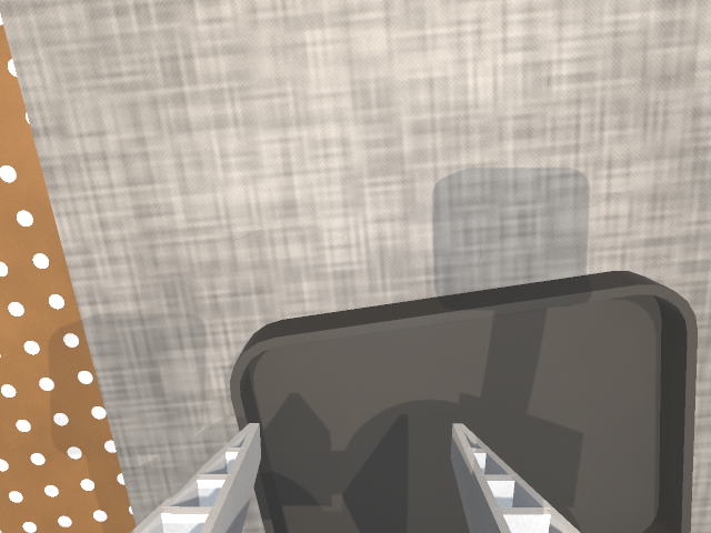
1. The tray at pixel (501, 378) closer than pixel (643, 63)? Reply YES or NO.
NO
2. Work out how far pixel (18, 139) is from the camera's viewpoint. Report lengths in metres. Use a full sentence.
Relative to the camera, pixel (18, 139) sits at a depth of 0.203 m.
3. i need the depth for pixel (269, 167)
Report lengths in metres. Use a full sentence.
Pixel (269, 167) has a depth from the camera of 0.205 m.
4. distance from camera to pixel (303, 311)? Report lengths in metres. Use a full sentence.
The image puts pixel (303, 311) at a depth of 0.223 m.
